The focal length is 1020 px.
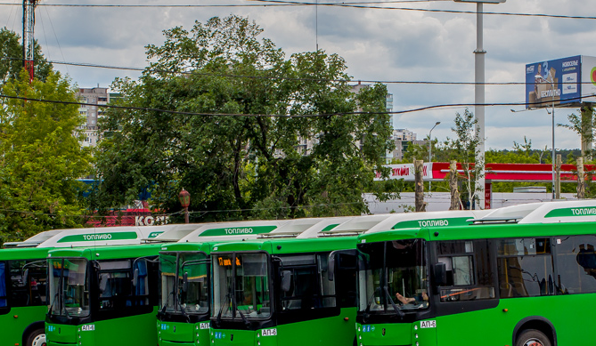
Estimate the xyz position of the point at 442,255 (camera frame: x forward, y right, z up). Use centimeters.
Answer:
(1689, 241, -138)

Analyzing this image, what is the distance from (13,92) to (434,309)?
165 feet

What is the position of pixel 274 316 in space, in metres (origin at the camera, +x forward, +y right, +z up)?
(18.46, -0.41, -2.59)

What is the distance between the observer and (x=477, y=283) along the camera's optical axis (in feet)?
56.4

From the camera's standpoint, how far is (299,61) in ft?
129

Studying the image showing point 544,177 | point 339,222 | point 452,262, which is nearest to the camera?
point 452,262

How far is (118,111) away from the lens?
41.7 meters

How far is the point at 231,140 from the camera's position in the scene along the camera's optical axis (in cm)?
3904

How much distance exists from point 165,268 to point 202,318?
1.89m

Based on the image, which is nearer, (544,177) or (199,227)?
(199,227)

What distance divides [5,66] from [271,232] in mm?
56434

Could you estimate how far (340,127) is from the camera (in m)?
39.0

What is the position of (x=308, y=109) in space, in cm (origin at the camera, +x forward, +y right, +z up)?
(3955, 42, 246)

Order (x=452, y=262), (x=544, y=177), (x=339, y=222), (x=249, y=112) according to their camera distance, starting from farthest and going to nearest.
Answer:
(x=544, y=177), (x=249, y=112), (x=339, y=222), (x=452, y=262)

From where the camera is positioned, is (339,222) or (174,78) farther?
(174,78)

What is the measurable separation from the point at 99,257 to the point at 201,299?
11.8 ft

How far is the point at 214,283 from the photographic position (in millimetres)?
19683

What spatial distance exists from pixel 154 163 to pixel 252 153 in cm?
385

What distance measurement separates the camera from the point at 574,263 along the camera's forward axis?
18046 millimetres

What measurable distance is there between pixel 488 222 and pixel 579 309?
2.26 m

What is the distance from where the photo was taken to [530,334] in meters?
17.5

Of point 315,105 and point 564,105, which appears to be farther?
point 564,105

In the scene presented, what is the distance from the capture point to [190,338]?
2099 centimetres
